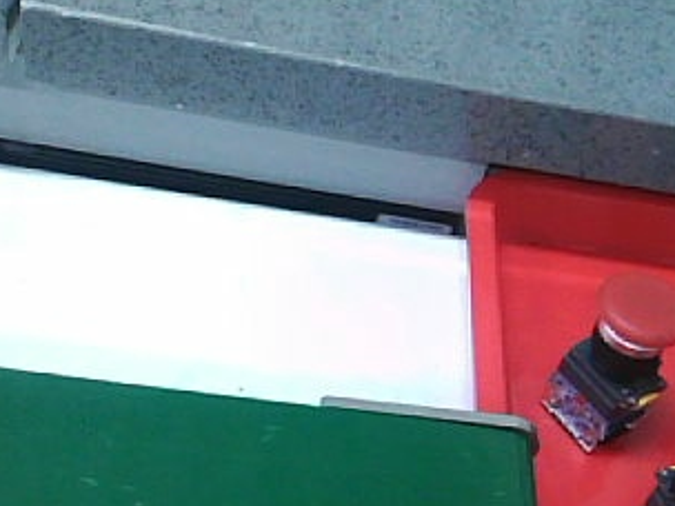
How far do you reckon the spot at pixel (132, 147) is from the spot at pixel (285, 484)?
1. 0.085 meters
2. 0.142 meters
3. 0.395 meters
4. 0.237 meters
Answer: 4
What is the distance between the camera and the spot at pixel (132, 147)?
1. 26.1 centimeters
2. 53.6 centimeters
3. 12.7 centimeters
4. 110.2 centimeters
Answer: 2
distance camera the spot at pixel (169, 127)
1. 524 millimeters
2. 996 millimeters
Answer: 1
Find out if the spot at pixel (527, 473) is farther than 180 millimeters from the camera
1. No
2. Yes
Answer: 2
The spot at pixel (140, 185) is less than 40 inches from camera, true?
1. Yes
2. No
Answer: 1
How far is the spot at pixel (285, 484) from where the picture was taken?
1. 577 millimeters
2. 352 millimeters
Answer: 2
